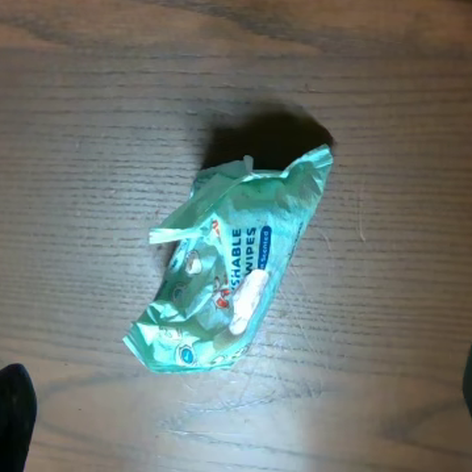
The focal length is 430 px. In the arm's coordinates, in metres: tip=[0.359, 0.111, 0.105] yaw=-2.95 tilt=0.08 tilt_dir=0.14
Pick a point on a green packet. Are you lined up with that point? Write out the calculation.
Green packet: at (237, 224)
Going straight down, the gripper lands at: (251, 251)
Gap right in the image ≈ -0.005 m
Gap up in the image ≈ 0.010 m
Image right, in the arm's axes = (cos(yaw), sin(yaw)) = (cos(-2.95), sin(-2.95)) = (-0.982, -0.190)
Image up, in the arm's axes = (-sin(yaw), cos(yaw)) = (0.190, -0.982)
Move = gap right × image right + gap up × image up = -0.005 × (-0.982, -0.190) + 0.010 × (0.190, -0.982) = (0.007, -0.009) m
Goal = tip + move = (0.359, 0.111) + (0.007, -0.009) = (0.366, 0.102) m
Length of the move = √(0.007² + (-0.009)²) = 0.011 m
Lined up (within 0.02 m)? 0.011 < 0.02, so yes
